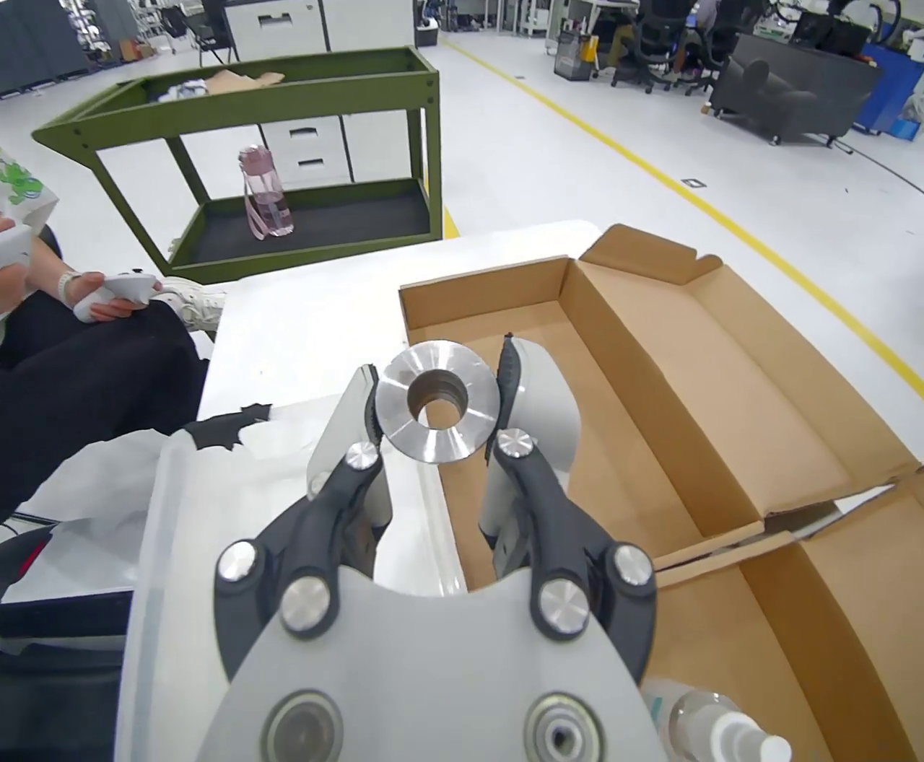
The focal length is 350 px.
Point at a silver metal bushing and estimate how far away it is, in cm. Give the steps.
Position in the image: (406, 384)
Edge pixels: (394, 358), (481, 445)
Apparent size = sqrt((481 - 394)^2 + (445 - 358)^2) = 123 px
True size: about 4.1 cm
Distance = focal length * true size / apparent size = 350 * 4.1 / 123 = 11.7 cm
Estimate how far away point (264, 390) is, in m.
0.393
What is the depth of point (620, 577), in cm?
6.5
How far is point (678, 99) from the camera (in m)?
2.830
